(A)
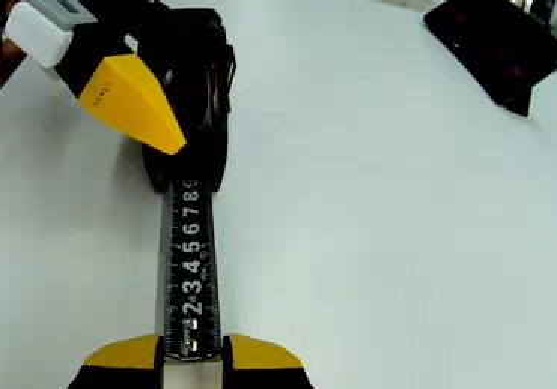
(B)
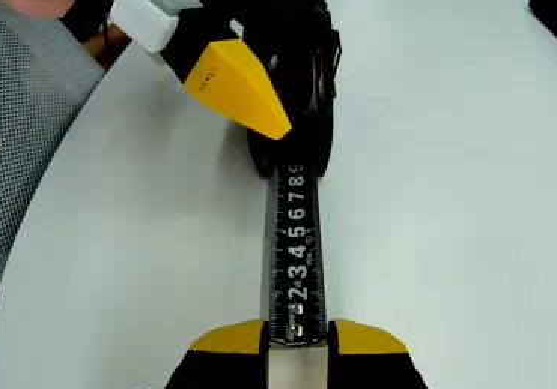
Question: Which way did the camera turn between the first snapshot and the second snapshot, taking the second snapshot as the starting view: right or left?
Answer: right

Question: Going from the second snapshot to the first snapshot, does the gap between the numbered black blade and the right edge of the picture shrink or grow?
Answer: grow

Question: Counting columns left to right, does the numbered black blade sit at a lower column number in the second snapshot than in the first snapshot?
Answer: no

